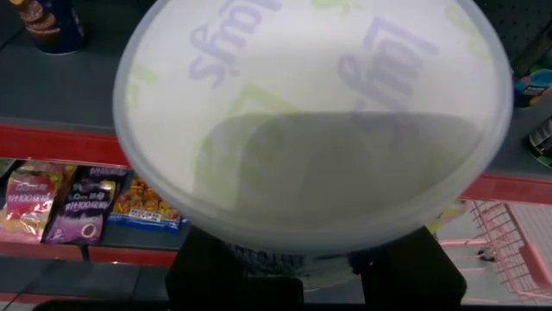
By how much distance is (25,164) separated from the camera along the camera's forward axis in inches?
27.40

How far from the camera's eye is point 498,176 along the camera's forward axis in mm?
376

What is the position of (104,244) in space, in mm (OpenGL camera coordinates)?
(-379, -192, -627)

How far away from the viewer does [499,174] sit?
375mm

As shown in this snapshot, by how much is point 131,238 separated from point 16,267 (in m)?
0.593

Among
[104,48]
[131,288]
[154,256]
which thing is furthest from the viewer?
[131,288]

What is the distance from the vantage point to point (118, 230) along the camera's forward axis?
0.643m

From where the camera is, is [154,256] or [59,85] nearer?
[59,85]

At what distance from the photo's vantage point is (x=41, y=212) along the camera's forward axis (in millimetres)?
641

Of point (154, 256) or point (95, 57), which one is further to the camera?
point (154, 256)

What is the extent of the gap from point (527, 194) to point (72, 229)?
847 millimetres

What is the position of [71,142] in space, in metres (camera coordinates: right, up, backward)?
(-0.231, 0.018, -0.319)

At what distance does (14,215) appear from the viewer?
2.074 ft

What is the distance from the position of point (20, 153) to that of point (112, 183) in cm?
39.3

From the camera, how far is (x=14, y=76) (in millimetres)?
362

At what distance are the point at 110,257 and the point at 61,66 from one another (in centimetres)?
44.2

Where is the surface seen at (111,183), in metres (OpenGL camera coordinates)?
(-0.404, -0.064, -0.696)

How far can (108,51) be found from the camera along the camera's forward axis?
41.1 cm

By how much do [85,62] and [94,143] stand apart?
0.484ft

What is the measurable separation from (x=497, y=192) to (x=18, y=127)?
0.606 metres

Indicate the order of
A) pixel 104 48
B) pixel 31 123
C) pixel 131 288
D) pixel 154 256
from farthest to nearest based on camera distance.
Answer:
pixel 131 288 → pixel 154 256 → pixel 104 48 → pixel 31 123

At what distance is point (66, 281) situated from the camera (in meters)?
0.909

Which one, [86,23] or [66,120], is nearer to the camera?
[66,120]
